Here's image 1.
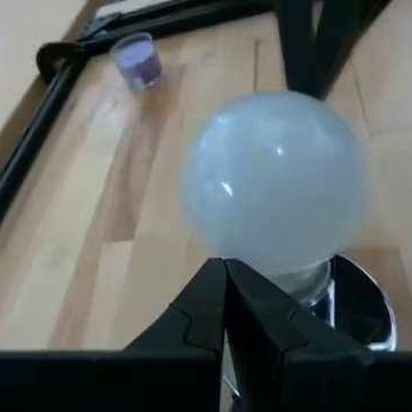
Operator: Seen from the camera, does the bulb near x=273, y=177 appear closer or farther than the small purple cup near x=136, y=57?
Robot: closer
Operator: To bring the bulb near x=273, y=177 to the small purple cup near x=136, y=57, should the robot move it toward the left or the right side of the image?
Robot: left
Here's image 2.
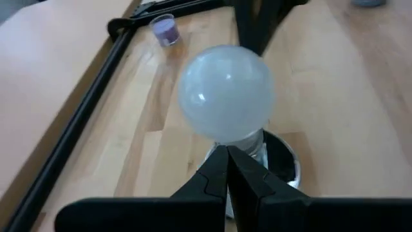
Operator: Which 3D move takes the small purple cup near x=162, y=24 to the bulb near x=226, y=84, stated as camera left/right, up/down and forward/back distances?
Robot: right by 0.103 m, then down by 0.168 m, then back by 0.295 m
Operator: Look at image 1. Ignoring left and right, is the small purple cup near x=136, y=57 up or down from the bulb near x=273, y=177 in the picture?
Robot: up
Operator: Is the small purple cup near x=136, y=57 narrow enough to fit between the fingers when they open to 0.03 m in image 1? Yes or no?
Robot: no
